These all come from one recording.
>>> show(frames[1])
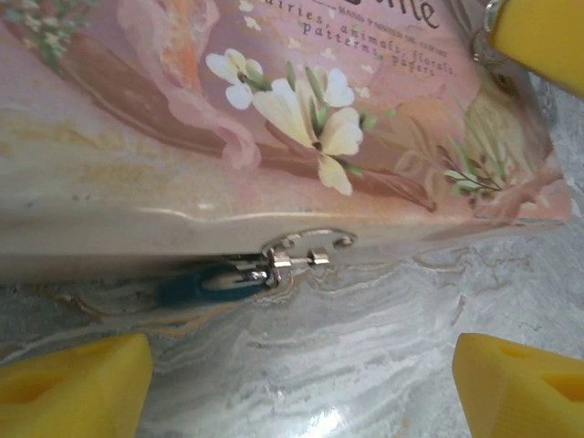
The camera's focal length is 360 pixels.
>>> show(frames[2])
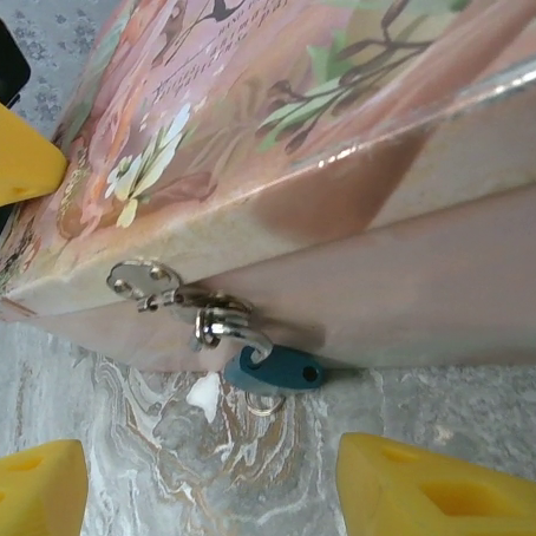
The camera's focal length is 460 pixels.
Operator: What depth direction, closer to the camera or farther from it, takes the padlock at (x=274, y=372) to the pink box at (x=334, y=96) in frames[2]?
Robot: closer
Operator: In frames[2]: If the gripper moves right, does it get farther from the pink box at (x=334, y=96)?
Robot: No
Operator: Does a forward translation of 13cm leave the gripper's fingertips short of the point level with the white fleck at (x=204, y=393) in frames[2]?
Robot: No
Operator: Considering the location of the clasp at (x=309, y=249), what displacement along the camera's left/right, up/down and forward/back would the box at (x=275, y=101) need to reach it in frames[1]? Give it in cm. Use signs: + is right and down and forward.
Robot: [0.8, 3.1, 1.7]
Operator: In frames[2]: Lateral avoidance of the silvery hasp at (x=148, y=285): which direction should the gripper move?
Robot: right
